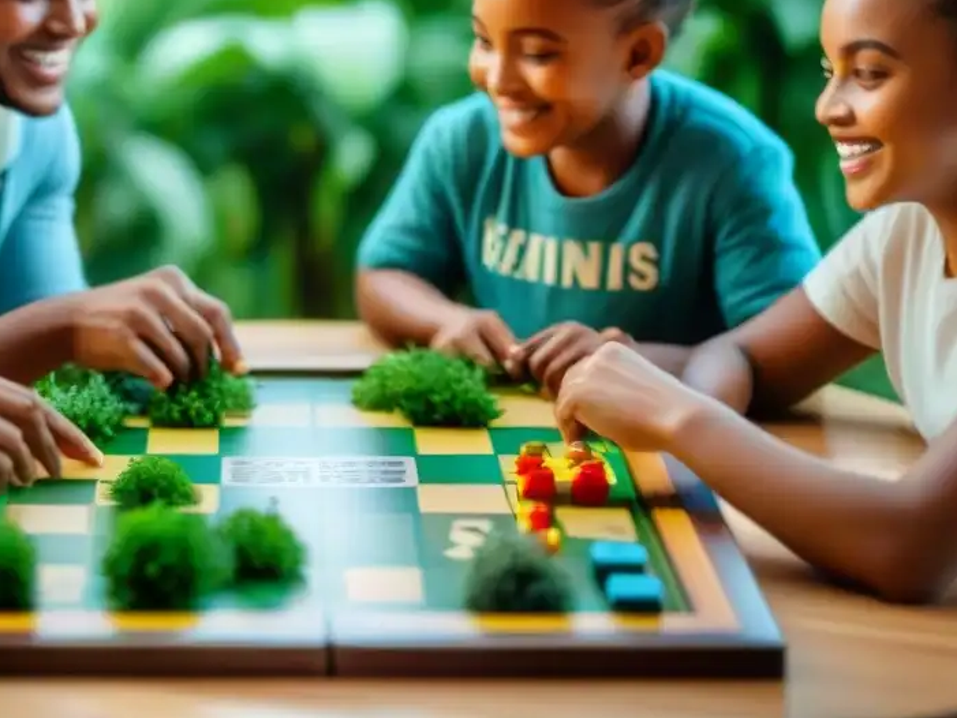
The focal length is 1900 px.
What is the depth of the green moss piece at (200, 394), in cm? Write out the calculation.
Endpoints: (151, 422), (248, 378)
Actual size: about 10.1 cm
Size in pixels = sqrt((248 - 151)^2 + (422 - 378)^2) = 107 px
Depth = focal length * actual size / size in pixels = 1900 * 10.1 / 107 = 179.3 cm
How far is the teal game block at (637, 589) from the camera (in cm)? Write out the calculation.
Endpoints: (604, 591), (664, 592)
Actual size: about 4.3 cm
Size in pixels = sqrt((664 - 604)^2 + (592 - 591)^2) = 60 px
Depth = focal length * actual size / size in pixels = 1900 * 4.3 / 60 = 136.2 cm
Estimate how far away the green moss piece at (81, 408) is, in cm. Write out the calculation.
Endpoints: (53, 371), (121, 429)
Actual size: about 8.3 cm
Size in pixels = sqrt((121 - 53)^2 + (429 - 371)^2) = 89 px
Depth = focal length * actual size / size in pixels = 1900 * 8.3 / 89 = 177.2 cm
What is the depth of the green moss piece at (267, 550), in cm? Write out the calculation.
Endpoints: (225, 546), (304, 546)
Actual size: about 5.8 cm
Size in pixels = 304 - 225 = 79 px
Depth = focal length * actual size / size in pixels = 1900 * 5.8 / 79 = 139.5 cm
